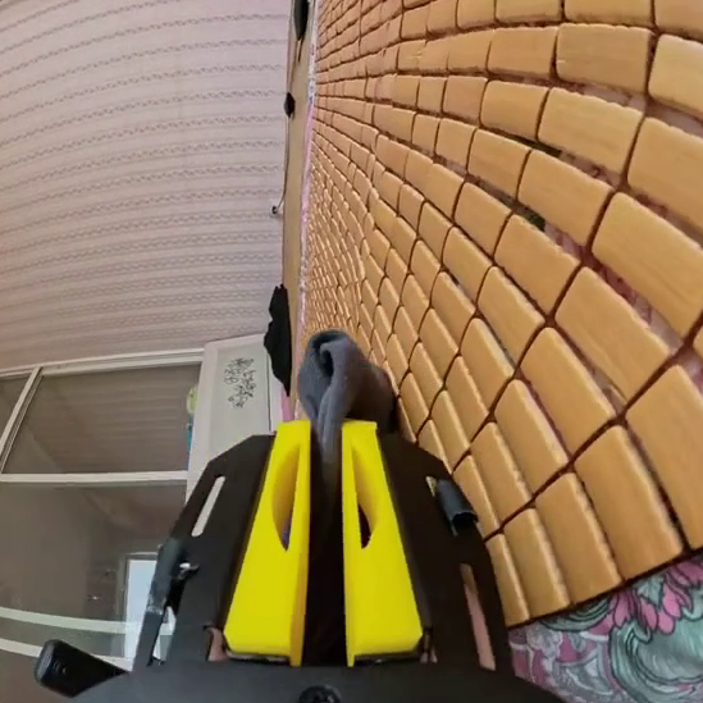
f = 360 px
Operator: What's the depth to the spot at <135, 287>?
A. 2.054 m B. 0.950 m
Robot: A.
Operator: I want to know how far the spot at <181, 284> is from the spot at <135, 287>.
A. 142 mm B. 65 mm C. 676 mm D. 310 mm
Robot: D.
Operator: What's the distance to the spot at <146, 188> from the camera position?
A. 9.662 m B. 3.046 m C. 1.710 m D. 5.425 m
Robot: C.
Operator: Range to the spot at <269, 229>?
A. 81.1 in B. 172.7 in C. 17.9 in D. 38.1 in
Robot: A.
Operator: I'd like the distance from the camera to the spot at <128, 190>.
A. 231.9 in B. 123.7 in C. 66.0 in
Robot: C.
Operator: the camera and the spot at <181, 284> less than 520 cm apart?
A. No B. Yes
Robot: B.
